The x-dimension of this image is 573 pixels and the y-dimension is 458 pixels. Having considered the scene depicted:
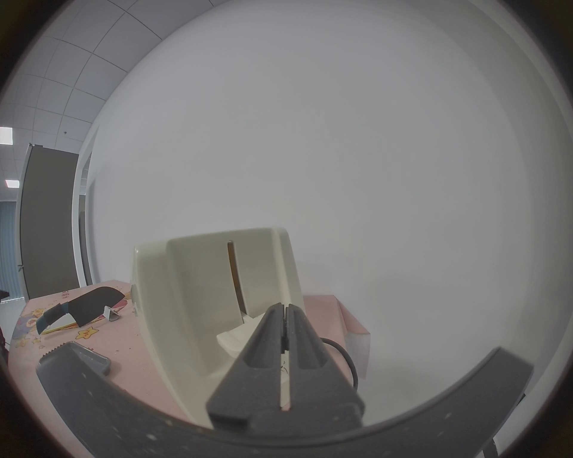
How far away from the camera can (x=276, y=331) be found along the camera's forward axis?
2.56 inches

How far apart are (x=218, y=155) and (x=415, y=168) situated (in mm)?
485

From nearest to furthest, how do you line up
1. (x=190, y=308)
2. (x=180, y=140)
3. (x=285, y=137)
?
(x=190, y=308) → (x=285, y=137) → (x=180, y=140)

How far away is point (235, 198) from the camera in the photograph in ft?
1.205

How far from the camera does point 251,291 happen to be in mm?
103

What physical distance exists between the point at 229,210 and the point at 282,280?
29.8 cm

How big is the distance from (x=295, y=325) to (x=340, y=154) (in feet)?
1.081

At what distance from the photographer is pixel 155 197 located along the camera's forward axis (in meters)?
0.457

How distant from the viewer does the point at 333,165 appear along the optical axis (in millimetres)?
306

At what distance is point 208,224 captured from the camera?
389 mm

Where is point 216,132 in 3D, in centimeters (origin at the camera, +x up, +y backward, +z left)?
(28.2, -38.6, 20.5)

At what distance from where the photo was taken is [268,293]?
0.114m

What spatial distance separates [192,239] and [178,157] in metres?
0.524

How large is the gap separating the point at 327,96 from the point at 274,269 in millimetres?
419

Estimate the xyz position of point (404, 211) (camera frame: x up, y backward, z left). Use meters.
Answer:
(0.034, -0.270, -0.242)

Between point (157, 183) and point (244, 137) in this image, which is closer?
point (244, 137)

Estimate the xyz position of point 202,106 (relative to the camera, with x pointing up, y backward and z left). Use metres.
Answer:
(0.417, -0.404, 0.287)

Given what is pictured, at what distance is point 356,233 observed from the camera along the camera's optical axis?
303 millimetres

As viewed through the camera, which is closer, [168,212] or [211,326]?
[211,326]

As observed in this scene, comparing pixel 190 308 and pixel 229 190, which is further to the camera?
pixel 229 190

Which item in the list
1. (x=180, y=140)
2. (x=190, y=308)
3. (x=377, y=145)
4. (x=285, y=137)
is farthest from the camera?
(x=180, y=140)

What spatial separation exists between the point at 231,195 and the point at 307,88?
34.9 centimetres

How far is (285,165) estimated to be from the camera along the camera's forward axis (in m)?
0.334
